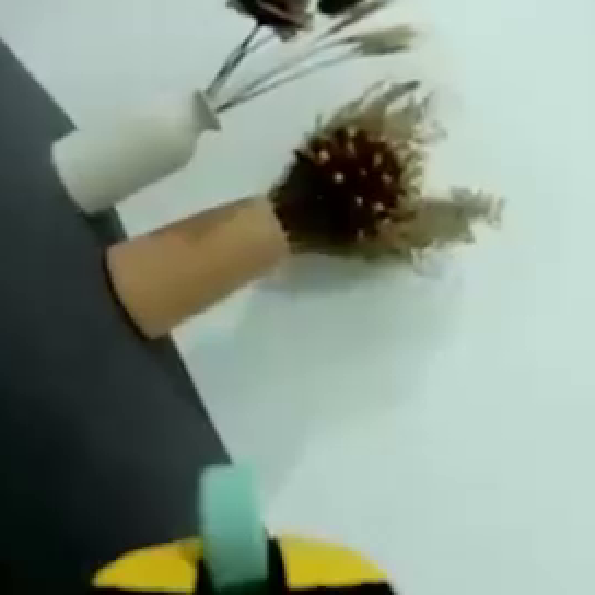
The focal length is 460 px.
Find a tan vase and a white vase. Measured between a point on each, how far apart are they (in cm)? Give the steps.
Tan vase: at (169, 272), depth: about 35.4 cm
White vase: at (112, 160), depth: about 34.4 cm
Difference in the image plane: about 10.3 cm
Depth difference = 35.4 - 34.4 = 1.0 cm
Straight-line distance = sqrt(difference in the image plane^2 + depth difference^2) = sqrt(10.3^2 + 1.0^2) = 10.3 cm
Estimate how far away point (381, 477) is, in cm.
47.7
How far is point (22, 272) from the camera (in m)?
0.206
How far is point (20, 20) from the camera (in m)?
0.553
